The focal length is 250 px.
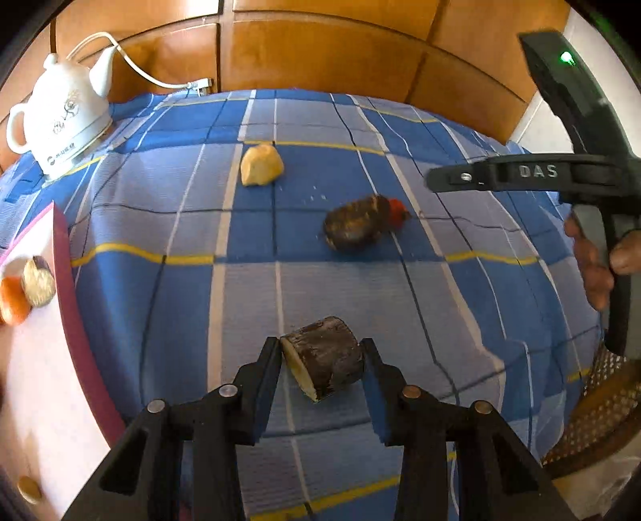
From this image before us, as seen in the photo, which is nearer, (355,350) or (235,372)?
(355,350)

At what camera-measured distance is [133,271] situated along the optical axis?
0.406 ft

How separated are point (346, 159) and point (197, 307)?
209 mm

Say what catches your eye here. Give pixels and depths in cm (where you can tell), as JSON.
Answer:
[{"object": "blue plaid cloth", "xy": [401, 321], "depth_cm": 15.3}, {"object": "dark chunk", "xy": [325, 367], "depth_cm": 9.2}, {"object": "tray", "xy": [68, 281]}, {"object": "white kettle", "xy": [68, 120]}]

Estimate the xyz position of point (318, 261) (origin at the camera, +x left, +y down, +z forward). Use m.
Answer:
(0.000, -0.012, 0.167)

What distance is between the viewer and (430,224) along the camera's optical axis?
21.0 cm

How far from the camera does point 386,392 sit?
74 mm

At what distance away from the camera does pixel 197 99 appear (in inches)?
11.51

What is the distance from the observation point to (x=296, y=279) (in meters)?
0.157

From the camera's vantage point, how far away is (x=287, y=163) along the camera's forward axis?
0.222m

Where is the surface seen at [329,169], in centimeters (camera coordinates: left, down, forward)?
(-1.1, -10.9, 22.7)

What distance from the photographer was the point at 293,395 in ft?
0.384

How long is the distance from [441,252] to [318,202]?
114mm

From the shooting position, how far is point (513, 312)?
17.1 centimetres

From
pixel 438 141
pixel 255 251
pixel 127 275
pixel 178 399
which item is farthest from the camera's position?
pixel 438 141

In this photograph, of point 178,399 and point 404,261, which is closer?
point 178,399

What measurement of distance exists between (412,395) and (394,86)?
549 mm

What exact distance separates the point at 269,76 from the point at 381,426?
513 millimetres
